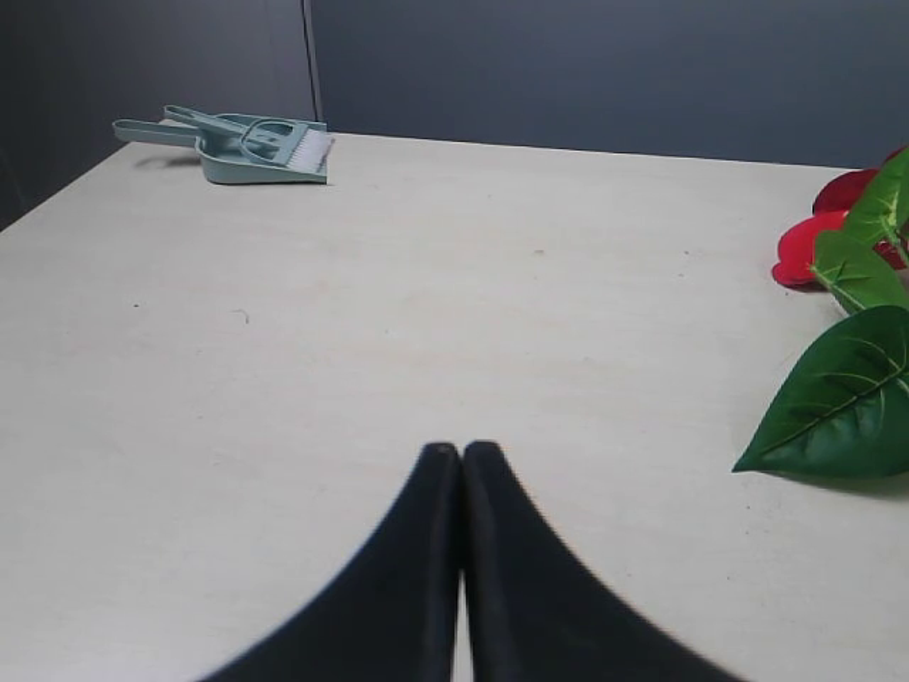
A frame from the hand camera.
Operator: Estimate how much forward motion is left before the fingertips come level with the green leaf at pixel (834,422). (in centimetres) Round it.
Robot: Approximately 19cm.
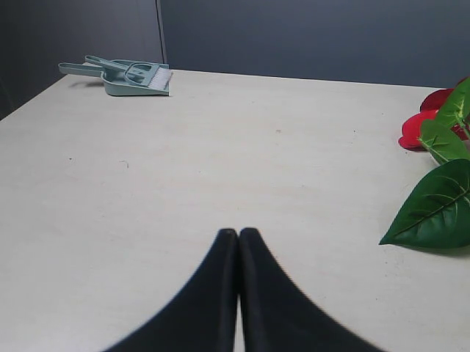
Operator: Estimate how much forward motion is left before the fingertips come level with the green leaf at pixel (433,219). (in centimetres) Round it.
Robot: Approximately 19cm.
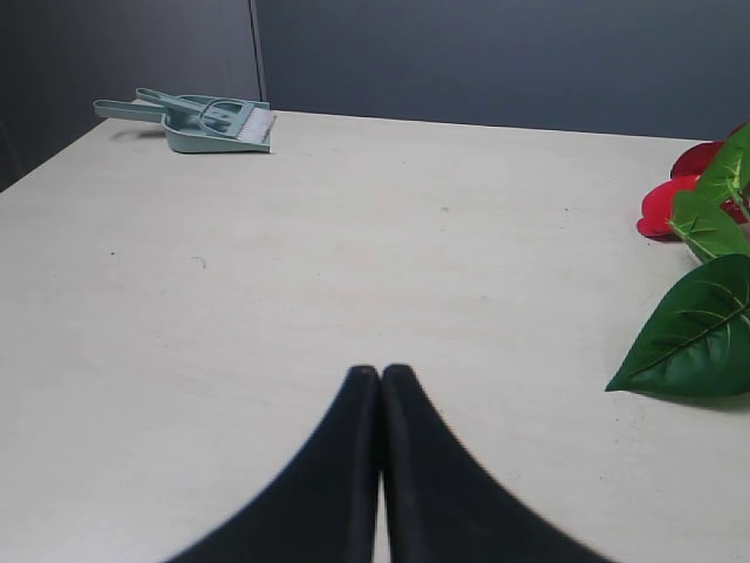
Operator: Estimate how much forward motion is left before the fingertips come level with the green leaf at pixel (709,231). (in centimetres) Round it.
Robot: Approximately 28cm.
